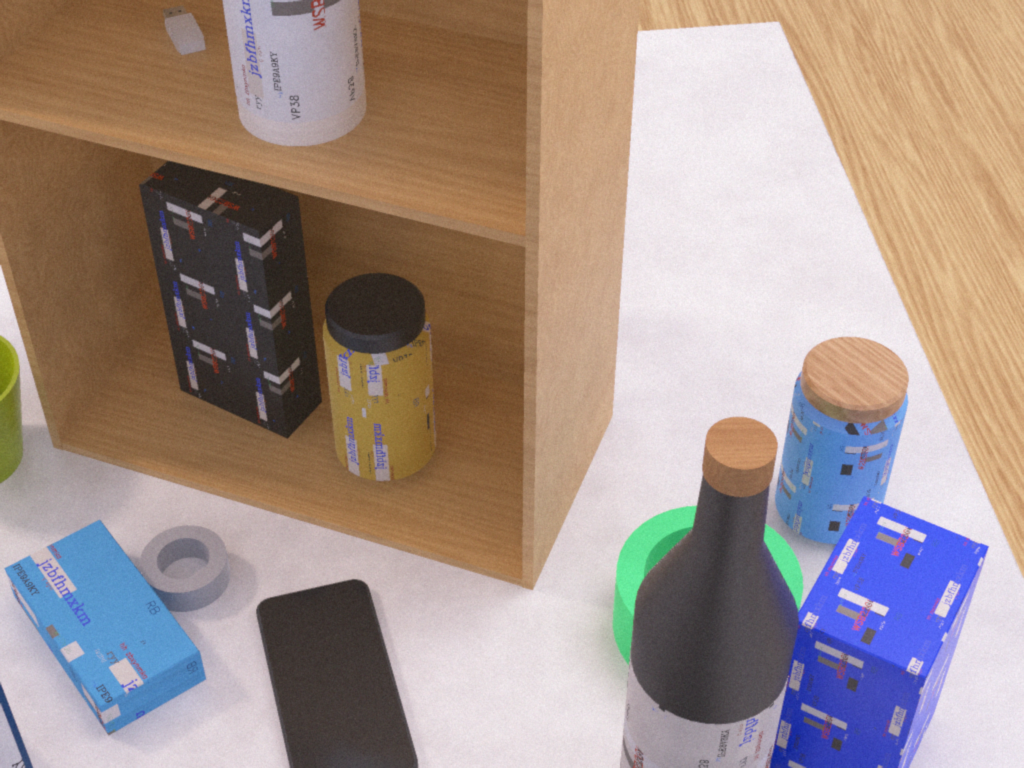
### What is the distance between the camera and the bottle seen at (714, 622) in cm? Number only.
71.8

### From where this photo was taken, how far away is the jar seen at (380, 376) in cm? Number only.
97.6

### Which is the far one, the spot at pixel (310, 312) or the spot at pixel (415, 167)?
spot at pixel (310, 312)

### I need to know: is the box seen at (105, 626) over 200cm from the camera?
no

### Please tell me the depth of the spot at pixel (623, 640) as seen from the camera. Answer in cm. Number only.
95.2

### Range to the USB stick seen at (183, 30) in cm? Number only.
91.6

